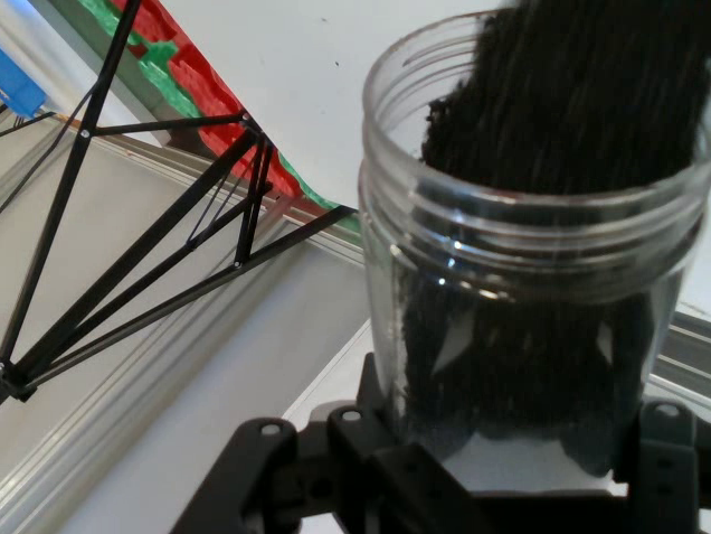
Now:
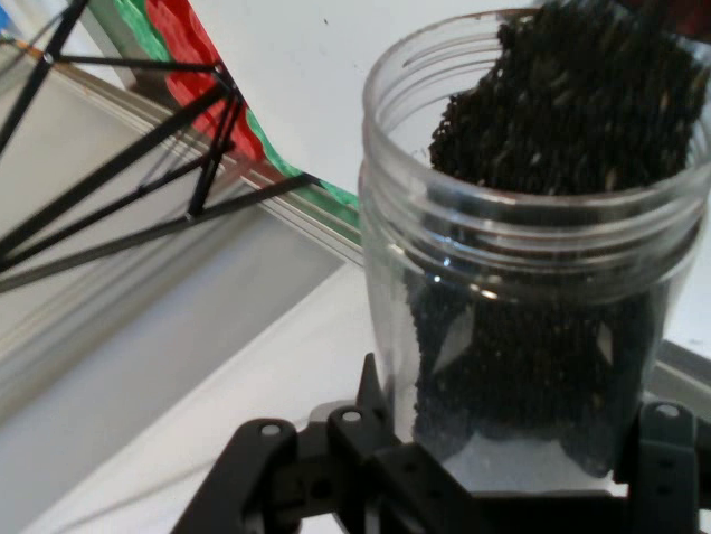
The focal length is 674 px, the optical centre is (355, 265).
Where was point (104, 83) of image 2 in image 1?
[142, 143]
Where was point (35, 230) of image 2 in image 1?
[96, 298]
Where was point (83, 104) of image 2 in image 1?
[126, 166]
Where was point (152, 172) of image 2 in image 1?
[199, 224]
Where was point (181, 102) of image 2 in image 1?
[217, 152]
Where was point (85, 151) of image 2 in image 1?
[134, 211]
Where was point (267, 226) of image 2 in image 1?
[316, 259]
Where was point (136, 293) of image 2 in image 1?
[200, 343]
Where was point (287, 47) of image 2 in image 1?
[306, 90]
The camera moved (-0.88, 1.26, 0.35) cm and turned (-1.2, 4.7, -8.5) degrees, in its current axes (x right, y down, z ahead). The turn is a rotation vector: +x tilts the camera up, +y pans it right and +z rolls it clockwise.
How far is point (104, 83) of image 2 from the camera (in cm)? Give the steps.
In image 1: (142, 143)
Lens distortion: small
Without the rotation = (142, 143) rotated by (1.2, -4.7, 8.5) degrees = (101, 89)
Parallax in y = 89 - 83 = 6 px, too small to triangulate
Depth by eye ≈ 168.4 cm
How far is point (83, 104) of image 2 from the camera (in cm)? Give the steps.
In image 1: (126, 166)
Lens distortion: small
Without the rotation = (126, 166) rotated by (1.2, -4.7, 8.5) degrees = (81, 110)
Parallax in y = 110 - 104 = 6 px, too small to triangulate
Depth by eye ≈ 169.6 cm
